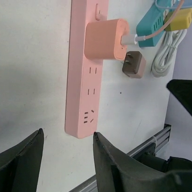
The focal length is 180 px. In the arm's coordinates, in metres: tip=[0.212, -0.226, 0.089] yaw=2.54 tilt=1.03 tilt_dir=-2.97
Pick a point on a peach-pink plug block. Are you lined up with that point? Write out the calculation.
Peach-pink plug block: pixel (105, 38)
Where the gripper would land if lowered vertically: (14, 117)
Error right in the picture: about 0.079 m
Error up in the picture: about 0.085 m
Picture right, in the arm's axes = (cos(yaw), sin(yaw)) = (cos(2.54), sin(2.54)) = (-0.824, 0.566)
Picture up, in the arm's axes = (-sin(yaw), cos(yaw)) = (-0.566, -0.824)
Move = error right * picture right + error up * picture up = 0.079 * (-0.824, 0.566) + 0.085 * (-0.566, -0.824) = (-0.113, -0.025) m
Goal = tip + move = (0.212, -0.226) + (-0.113, -0.025) = (0.099, -0.251) m
Length of the move = sqrt((-0.113)^2 + (-0.025)^2) = 0.116 m
Lined up (within 0.02 m)? 0.116 >= 0.02, so no
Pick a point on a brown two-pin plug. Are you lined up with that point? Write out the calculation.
Brown two-pin plug: pixel (134, 64)
Where the gripper would land if lowered vertically: (14, 117)
Error right in the picture: about 0.234 m
Error up in the picture: about 0.061 m
Picture right, in the arm's axes = (cos(yaw), sin(yaw)) = (cos(2.54), sin(2.54)) = (-0.824, 0.566)
Picture up, in the arm's axes = (-sin(yaw), cos(yaw)) = (-0.566, -0.824)
Move = error right * picture right + error up * picture up = 0.234 * (-0.824, 0.566) + 0.061 * (-0.566, -0.824) = (-0.227, 0.082) m
Goal = tip + move = (0.212, -0.226) + (-0.227, 0.082) = (-0.015, -0.144) m
Length of the move = sqrt((-0.227)^2 + 0.082^2) = 0.241 m
Lined up (within 0.02 m)? 0.241 >= 0.02, so no
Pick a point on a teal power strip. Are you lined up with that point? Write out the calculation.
Teal power strip: pixel (155, 23)
Where the gripper would land if lowered vertically: (14, 117)
Error right in the picture: about 0.290 m
Error up in the picture: about 0.140 m
Picture right, in the arm's axes = (cos(yaw), sin(yaw)) = (cos(2.54), sin(2.54)) = (-0.824, 0.566)
Picture up, in the arm's axes = (-sin(yaw), cos(yaw)) = (-0.566, -0.824)
Move = error right * picture right + error up * picture up = 0.290 * (-0.824, 0.566) + 0.140 * (-0.566, -0.824) = (-0.318, 0.049) m
Goal = tip + move = (0.212, -0.226) + (-0.318, 0.049) = (-0.106, -0.177) m
Length of the move = sqrt((-0.318)^2 + 0.049^2) = 0.322 m
Lined up (within 0.02 m)? 0.322 >= 0.02, so no
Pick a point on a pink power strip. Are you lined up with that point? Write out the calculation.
Pink power strip: pixel (85, 70)
Where the gripper would land if lowered vertically: (14, 117)
Error right in the picture: about 0.083 m
Error up in the picture: about 0.050 m
Picture right, in the arm's axes = (cos(yaw), sin(yaw)) = (cos(2.54), sin(2.54)) = (-0.824, 0.566)
Picture up, in the arm's axes = (-sin(yaw), cos(yaw)) = (-0.566, -0.824)
Move = error right * picture right + error up * picture up = 0.083 * (-0.824, 0.566) + 0.050 * (-0.566, -0.824) = (-0.097, 0.006) m
Goal = tip + move = (0.212, -0.226) + (-0.097, 0.006) = (0.115, -0.220) m
Length of the move = sqrt((-0.097)^2 + 0.006^2) = 0.097 m
Lined up (within 0.02 m)? 0.097 >= 0.02, so no
